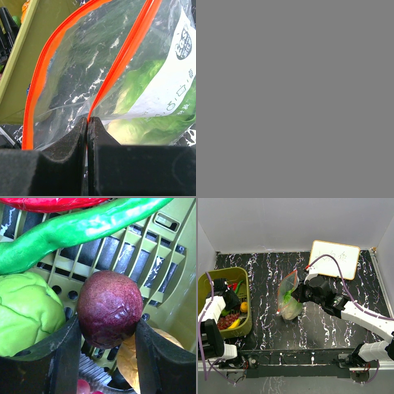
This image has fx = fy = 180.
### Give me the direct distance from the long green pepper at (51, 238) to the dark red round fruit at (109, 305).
Best guess: 6.0 centimetres.

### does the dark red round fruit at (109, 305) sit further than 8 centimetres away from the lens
Yes.

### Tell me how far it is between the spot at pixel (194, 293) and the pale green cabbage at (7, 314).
Somewhere around 16.1 centimetres.

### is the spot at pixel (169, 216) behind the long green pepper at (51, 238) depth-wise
Yes.

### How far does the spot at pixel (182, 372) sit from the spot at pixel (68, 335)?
Around 6.7 centimetres, point to point.

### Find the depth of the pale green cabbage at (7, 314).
The pale green cabbage at (7, 314) sits about 10.3 centimetres away.

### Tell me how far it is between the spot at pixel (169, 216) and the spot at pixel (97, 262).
roughly 7.4 centimetres

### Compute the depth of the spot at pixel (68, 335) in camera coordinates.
The depth is 9.9 centimetres.

